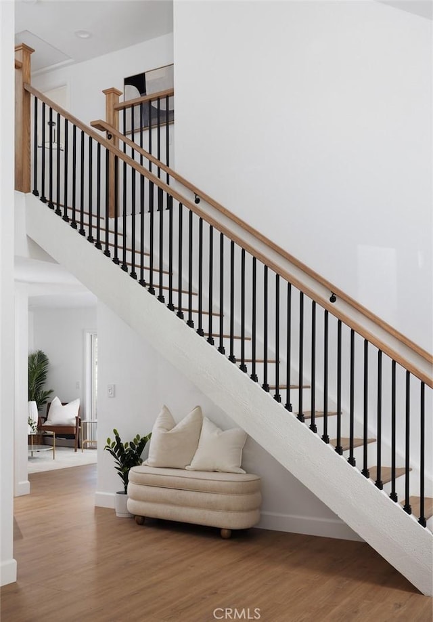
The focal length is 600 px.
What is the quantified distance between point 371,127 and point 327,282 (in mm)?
1294

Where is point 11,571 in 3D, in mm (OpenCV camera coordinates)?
(-1279, 1620, 3721)

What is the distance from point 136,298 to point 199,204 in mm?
1443

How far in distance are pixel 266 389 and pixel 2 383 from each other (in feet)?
5.56

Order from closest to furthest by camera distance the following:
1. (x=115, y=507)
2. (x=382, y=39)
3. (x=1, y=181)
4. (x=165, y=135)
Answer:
(x=1, y=181) < (x=382, y=39) < (x=115, y=507) < (x=165, y=135)

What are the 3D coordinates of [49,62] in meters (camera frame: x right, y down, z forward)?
(-2.11, -3.13, 7.55)

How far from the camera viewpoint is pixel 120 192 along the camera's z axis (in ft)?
21.8

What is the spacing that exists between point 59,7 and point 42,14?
0.26 m

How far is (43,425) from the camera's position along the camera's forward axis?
34.6 ft

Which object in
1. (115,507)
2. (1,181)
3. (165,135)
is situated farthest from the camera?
(165,135)

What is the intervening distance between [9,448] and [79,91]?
5.17m

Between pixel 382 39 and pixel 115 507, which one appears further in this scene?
pixel 115 507

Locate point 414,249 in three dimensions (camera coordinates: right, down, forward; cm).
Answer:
(147, -46, 443)

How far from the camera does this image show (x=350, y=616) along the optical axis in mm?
3156

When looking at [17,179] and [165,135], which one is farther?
[165,135]

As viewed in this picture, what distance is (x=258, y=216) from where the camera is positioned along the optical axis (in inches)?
204

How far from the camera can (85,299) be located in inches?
400

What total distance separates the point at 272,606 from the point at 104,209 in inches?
200

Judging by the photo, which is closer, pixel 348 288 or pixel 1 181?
pixel 1 181

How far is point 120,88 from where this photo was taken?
715 cm

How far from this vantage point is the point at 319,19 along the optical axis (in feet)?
16.2

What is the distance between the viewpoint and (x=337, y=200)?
4.81m

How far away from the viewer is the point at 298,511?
4789 millimetres
